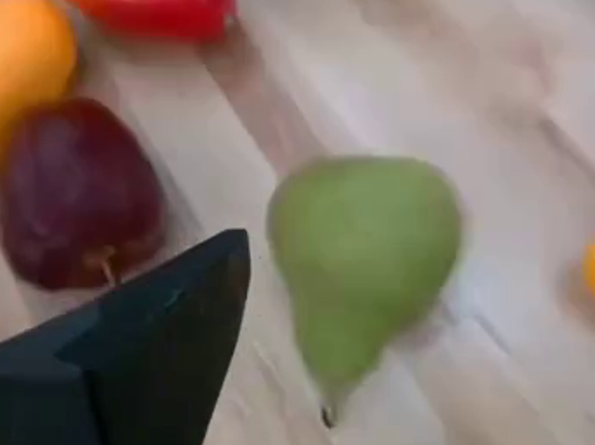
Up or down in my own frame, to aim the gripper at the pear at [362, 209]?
down
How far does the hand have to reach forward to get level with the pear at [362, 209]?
90 millimeters
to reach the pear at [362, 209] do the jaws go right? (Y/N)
N
